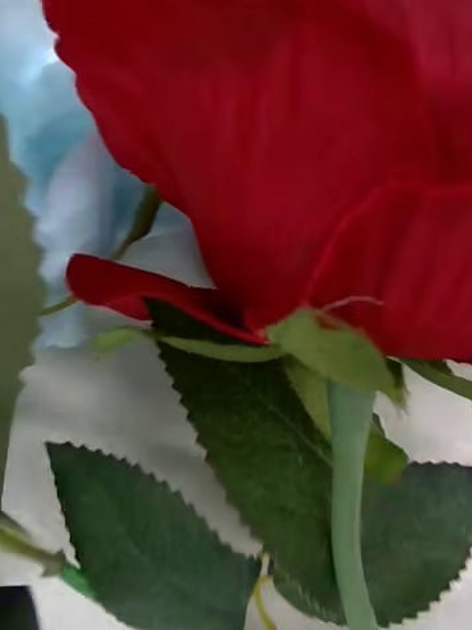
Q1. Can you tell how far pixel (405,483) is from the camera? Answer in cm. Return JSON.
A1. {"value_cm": 11.4}

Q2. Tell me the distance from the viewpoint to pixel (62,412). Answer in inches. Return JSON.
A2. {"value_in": 5.0}

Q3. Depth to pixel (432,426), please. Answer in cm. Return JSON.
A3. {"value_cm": 11.4}

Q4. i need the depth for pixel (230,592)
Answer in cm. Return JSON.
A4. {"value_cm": 9.6}

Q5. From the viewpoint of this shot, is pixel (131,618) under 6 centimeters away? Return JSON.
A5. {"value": false}

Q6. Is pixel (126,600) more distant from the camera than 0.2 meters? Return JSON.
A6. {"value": false}

